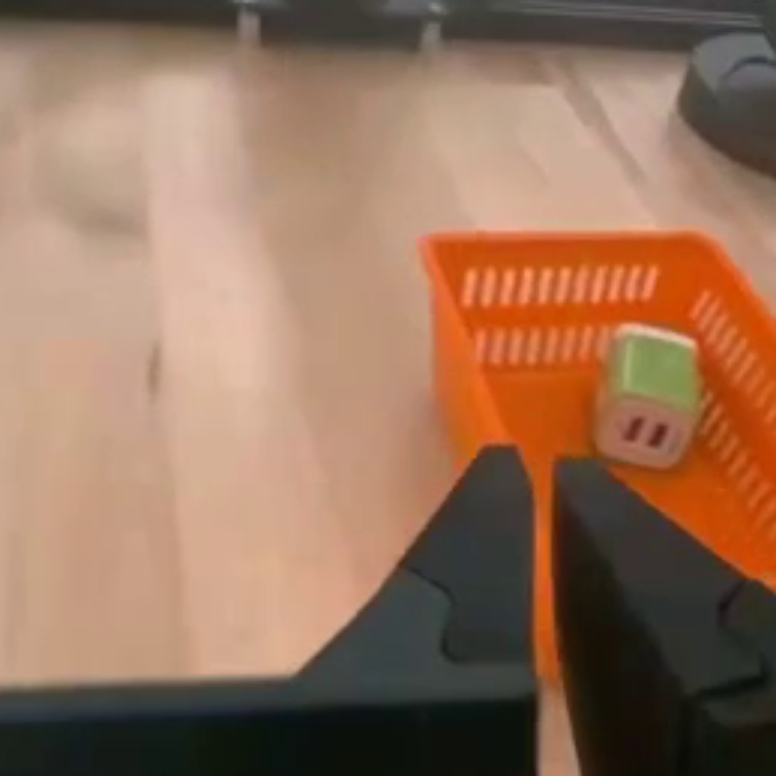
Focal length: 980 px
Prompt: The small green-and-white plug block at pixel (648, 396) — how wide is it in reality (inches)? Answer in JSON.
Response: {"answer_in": 1.4}

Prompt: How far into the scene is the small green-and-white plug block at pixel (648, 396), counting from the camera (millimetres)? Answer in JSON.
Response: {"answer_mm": 323}

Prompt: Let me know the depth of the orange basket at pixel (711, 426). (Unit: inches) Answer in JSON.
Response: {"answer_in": 13.6}

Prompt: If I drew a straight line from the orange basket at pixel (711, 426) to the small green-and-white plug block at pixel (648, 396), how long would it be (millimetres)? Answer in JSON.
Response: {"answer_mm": 36}

